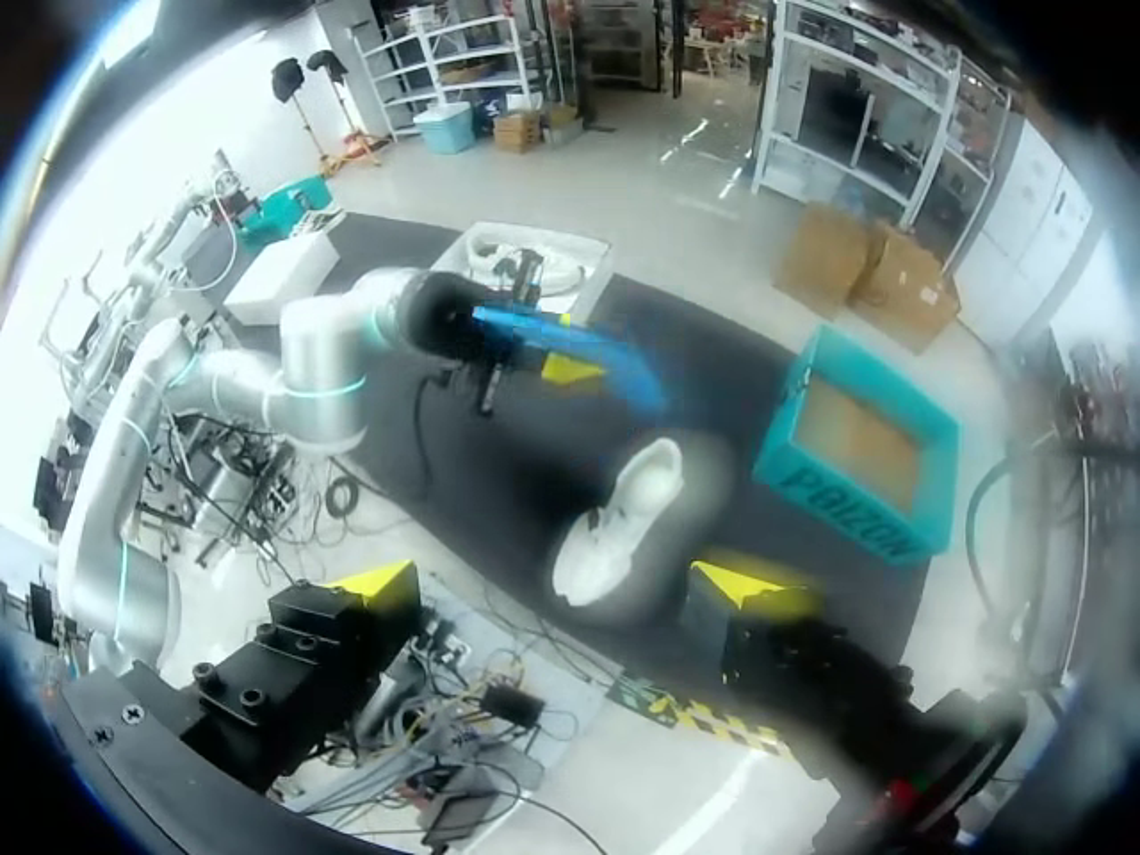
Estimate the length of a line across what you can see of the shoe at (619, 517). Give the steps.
True size ≈ 28.6 cm
Edge pixels: (567, 601), (670, 438)
Size in the image = √((670 - 567)² + (601 - 438)²) = 193 px
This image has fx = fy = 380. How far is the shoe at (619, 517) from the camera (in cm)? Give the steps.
Distance = focal length · true size / size in the image = 380 · 28.6 / 193 = 56.3 cm
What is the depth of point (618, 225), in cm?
208.5
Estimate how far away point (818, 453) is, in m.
0.586
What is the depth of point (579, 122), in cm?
273.3
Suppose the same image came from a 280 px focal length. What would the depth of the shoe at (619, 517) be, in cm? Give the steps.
Distance = focal length · true size / size in the image = 280 · 28.6 / 193 = 41.5 cm
